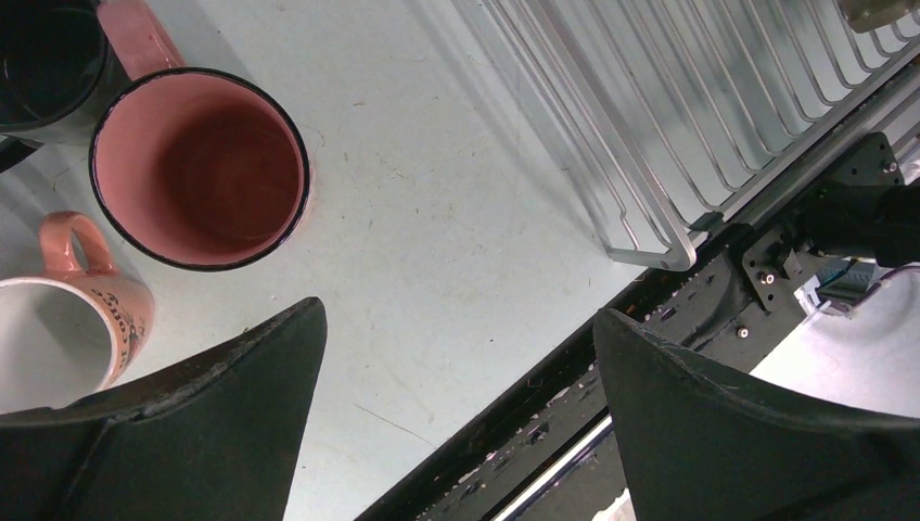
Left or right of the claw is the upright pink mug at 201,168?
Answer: Left
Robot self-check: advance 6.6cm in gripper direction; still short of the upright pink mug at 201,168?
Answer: Yes
